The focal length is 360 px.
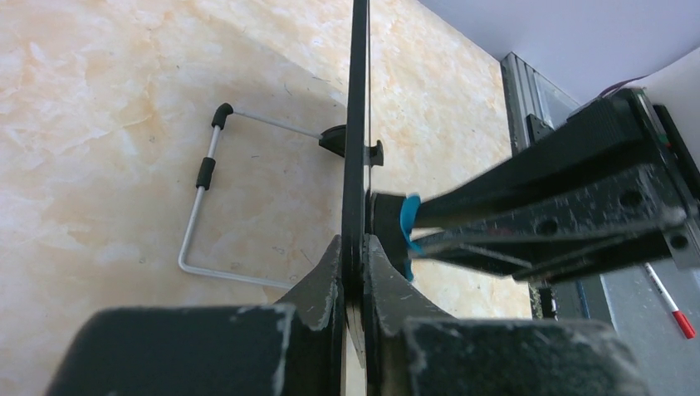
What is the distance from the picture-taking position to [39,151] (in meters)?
0.242

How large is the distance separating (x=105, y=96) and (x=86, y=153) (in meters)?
0.054

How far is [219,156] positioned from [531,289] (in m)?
0.391

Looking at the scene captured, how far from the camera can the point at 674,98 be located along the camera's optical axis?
13.7 centimetres

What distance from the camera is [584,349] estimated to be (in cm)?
3.2

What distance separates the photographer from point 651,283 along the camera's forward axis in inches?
23.30

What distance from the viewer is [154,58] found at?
0.321 metres

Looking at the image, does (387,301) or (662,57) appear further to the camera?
(662,57)

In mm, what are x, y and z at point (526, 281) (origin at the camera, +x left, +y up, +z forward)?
(-98, -47, 198)

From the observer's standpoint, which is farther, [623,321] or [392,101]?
[623,321]

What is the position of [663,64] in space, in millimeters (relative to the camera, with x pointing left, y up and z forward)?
(-695, 296, 775)

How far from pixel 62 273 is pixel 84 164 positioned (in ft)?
0.256

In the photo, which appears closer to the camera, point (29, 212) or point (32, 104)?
point (29, 212)

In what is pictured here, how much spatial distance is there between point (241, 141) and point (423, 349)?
1.040ft

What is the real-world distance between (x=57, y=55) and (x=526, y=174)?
1.128 feet

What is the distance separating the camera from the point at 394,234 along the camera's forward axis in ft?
0.548

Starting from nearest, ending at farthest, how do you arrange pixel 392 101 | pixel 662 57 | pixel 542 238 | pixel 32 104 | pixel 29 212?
pixel 542 238 < pixel 29 212 < pixel 32 104 < pixel 392 101 < pixel 662 57

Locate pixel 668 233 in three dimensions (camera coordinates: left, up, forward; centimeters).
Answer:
(-12.0, -1.4, 13.2)

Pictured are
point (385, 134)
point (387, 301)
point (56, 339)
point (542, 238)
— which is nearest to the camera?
point (387, 301)

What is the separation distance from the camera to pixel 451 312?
35.8 cm

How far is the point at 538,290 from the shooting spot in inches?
17.44

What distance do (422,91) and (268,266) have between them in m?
0.351

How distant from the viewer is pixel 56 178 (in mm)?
240
